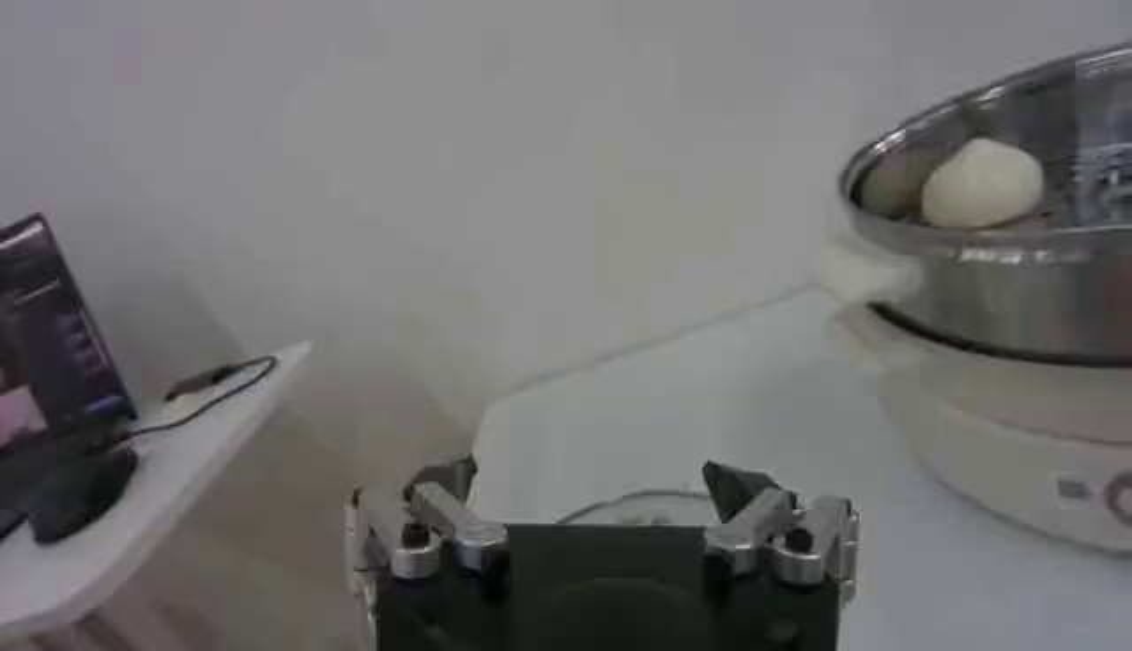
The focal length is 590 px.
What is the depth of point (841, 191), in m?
0.39
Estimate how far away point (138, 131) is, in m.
0.73
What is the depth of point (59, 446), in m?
0.70
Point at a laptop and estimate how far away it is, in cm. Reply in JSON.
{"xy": [64, 400], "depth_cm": 70.7}
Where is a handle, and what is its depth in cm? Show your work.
Position in the image: (867, 275)
Endpoints: (820, 255), (909, 293)
Size in pixels = √((909 - 820)² + (293 - 255)²) = 97 px
Physical size ≈ 6.1 cm
Distance = focal length × physical size / size in pixels = 590 × 6.1 / 97 = 37.1 cm
